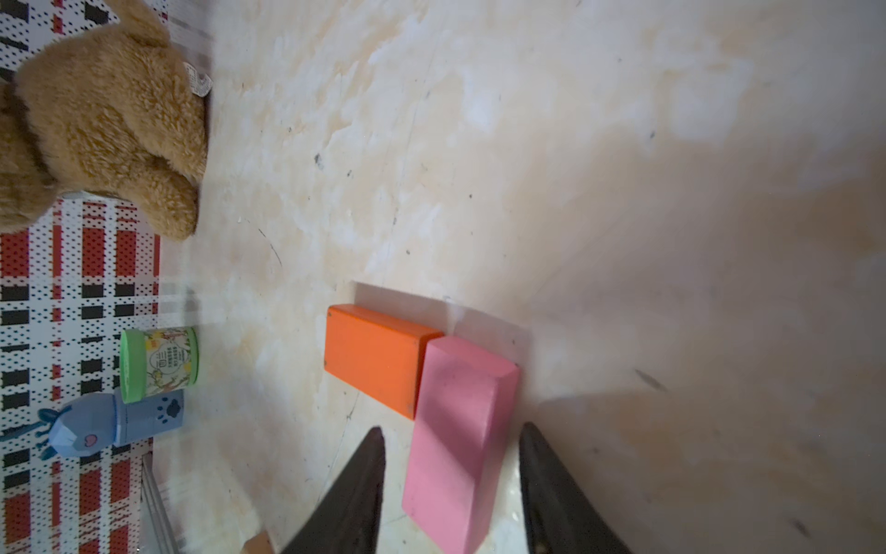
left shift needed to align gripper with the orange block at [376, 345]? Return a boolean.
true
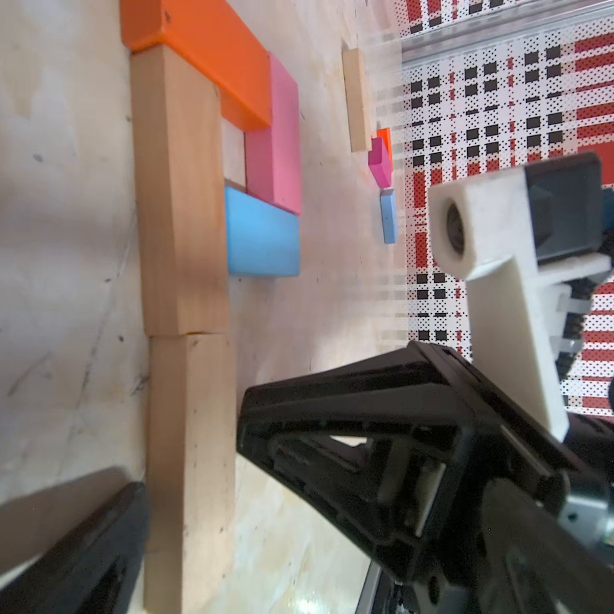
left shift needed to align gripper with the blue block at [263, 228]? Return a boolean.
true
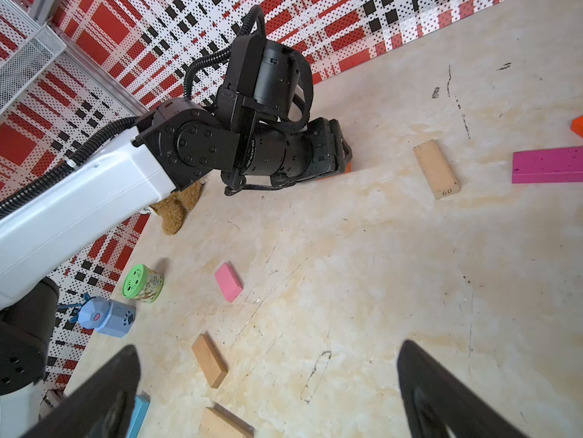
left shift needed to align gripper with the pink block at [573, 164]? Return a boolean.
false
